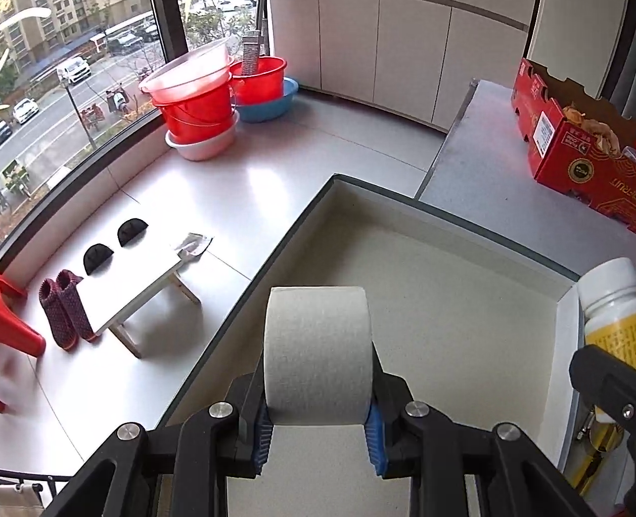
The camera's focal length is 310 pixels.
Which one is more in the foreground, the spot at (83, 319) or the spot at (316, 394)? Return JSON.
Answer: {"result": "spot at (316, 394)"}
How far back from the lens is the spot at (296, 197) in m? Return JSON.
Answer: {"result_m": 1.039}
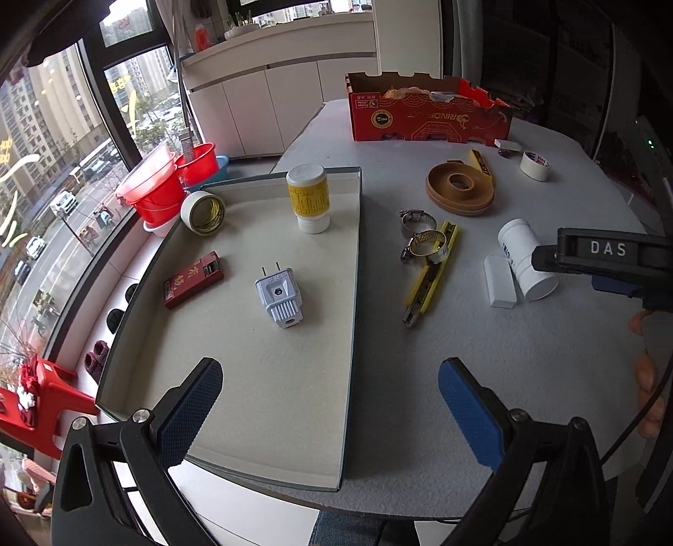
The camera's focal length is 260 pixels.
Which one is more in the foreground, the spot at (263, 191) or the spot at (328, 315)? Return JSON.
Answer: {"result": "spot at (328, 315)"}
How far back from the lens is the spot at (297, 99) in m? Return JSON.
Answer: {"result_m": 1.065}
